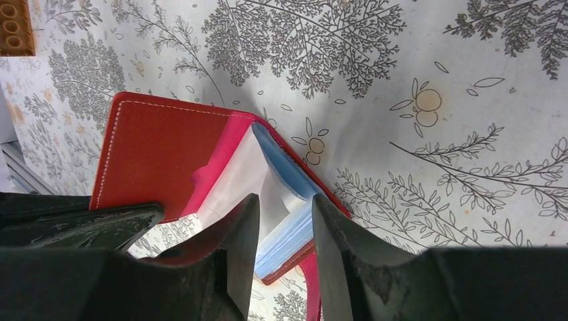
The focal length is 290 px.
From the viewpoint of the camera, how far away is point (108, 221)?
0.558ft

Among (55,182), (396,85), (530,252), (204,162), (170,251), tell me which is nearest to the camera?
(530,252)

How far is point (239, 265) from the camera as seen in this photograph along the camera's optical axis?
89 mm

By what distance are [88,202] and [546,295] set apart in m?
0.205

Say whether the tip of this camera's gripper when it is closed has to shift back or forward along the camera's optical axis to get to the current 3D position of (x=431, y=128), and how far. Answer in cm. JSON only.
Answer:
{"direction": "back", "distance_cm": 2.2}

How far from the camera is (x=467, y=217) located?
0.130 metres

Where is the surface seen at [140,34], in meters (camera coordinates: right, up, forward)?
(-0.110, 0.098, 0.216)

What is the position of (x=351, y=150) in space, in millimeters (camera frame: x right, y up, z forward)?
(34, 7, 152)

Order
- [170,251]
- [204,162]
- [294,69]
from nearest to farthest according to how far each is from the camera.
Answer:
[170,251] < [294,69] < [204,162]

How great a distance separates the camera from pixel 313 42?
14.4 cm

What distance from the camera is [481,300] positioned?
0.030 m

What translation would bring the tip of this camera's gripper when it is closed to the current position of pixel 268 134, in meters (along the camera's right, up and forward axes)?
(-0.010, 0.036, 0.023)

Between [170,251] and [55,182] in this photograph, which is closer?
[170,251]

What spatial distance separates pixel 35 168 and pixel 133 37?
1.341 ft

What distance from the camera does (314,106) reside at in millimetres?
156

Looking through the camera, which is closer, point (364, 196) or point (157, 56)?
point (364, 196)

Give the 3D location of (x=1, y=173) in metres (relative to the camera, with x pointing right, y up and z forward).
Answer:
(-0.566, -0.019, 0.569)

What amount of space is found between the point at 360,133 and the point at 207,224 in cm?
13.3

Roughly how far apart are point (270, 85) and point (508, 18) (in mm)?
110

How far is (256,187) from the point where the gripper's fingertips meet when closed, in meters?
0.027

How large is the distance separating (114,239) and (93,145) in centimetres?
18.9

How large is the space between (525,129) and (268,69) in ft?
0.401

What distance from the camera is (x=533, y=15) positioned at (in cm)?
9.8

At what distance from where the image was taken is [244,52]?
0.556ft

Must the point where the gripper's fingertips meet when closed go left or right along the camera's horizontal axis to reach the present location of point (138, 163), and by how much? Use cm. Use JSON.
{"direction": "left", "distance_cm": 8.1}

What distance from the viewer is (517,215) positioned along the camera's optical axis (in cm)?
11.9

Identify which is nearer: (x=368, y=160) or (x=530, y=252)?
(x=530, y=252)
